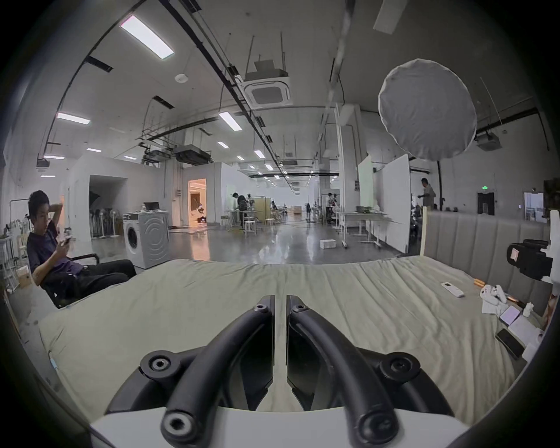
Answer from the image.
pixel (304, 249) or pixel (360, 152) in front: pixel (304, 249)
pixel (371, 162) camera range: 3.47 metres
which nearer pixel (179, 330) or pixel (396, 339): pixel (396, 339)
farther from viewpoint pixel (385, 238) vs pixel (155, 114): pixel (155, 114)
